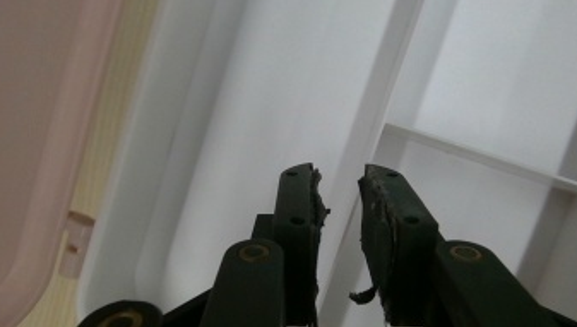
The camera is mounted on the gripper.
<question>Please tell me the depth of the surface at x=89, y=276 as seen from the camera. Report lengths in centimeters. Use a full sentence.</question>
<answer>In camera coordinates, the surface at x=89, y=276 has a depth of 13.3 centimeters.</answer>
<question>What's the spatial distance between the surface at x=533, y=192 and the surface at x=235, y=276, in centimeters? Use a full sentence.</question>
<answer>Going straight from the surface at x=533, y=192 to the surface at x=235, y=276 covers 12.8 centimeters.</answer>
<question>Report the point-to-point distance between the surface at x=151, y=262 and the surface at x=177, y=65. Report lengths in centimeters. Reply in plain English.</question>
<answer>Straight-line distance, the surface at x=151, y=262 to the surface at x=177, y=65: 8.2 centimeters.</answer>
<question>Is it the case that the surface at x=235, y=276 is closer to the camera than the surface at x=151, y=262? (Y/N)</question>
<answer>Y.</answer>
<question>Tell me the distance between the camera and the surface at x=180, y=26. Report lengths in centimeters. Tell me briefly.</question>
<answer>The camera depth at the surface at x=180, y=26 is 13.7 centimeters.</answer>
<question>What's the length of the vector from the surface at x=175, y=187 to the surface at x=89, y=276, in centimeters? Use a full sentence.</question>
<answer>Going straight from the surface at x=175, y=187 to the surface at x=89, y=276 covers 4.5 centimeters.</answer>
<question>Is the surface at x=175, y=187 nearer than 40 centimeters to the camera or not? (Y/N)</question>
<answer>Y.</answer>
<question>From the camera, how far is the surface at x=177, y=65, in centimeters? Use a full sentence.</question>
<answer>Seen from the camera, the surface at x=177, y=65 lies at a depth of 14.3 centimeters.</answer>
